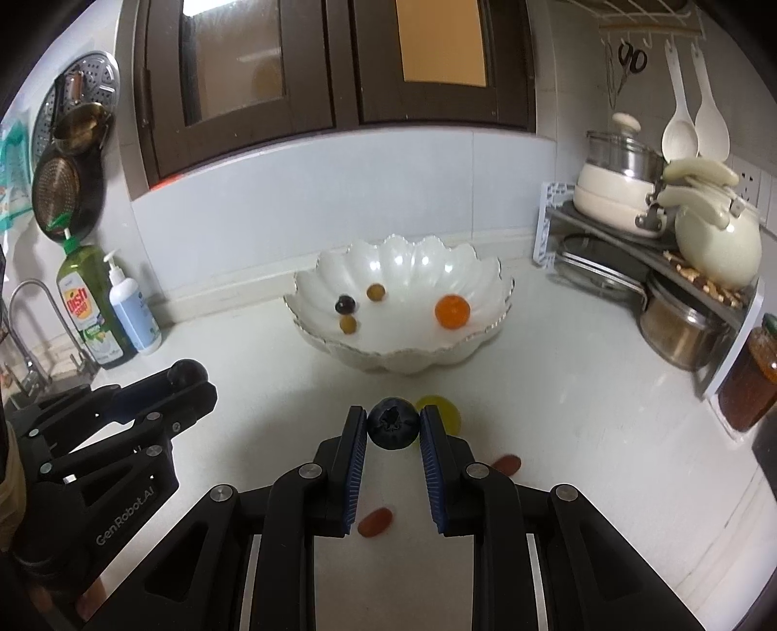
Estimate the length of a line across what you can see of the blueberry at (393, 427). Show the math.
Physical size ~ 2.2 cm
Endpoints: (393, 397), (393, 450)
Apparent size = 450 - 397 = 53 px
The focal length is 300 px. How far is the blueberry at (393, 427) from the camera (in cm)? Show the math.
Distance = focal length * physical size / apparent size = 300 * 2.2 / 53 = 12.5 cm
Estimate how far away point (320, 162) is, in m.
0.39
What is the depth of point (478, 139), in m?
0.41
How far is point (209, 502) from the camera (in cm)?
6.0
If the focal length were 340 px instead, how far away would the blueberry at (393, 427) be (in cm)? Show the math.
Distance = focal length * physical size / apparent size = 340 * 2.2 / 53 = 14.1 cm
